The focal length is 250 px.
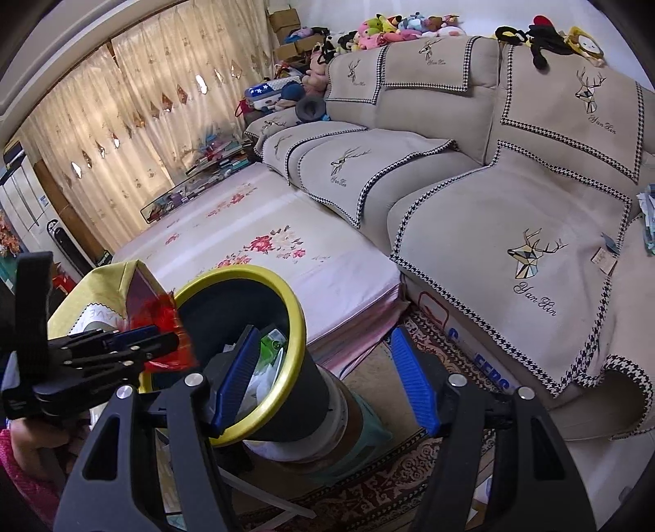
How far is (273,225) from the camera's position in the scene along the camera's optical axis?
1.283 metres

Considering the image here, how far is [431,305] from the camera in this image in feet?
2.533

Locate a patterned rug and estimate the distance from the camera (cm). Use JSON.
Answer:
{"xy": [393, 467], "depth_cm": 56.1}

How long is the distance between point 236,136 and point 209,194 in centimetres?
84.4

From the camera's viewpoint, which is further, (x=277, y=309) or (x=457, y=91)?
(x=457, y=91)

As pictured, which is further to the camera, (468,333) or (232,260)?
(232,260)

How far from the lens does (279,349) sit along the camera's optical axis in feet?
1.162

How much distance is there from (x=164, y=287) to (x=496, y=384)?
155.8 cm

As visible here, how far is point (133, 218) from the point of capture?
7.099 ft

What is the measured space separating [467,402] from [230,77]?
290.1 cm

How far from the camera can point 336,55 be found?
147.0cm

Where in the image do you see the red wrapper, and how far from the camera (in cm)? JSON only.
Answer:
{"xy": [164, 315], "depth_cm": 21.6}

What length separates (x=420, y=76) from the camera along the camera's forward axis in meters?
0.899

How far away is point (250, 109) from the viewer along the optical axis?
193.9 centimetres

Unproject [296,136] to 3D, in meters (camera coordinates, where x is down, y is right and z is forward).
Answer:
(-0.822, -0.180, 1.410)

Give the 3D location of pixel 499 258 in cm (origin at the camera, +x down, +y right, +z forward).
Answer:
(-2.1, 38.4, 46.1)

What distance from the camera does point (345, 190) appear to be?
896 mm

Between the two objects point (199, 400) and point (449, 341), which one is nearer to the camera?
point (199, 400)

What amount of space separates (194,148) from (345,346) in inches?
100.18
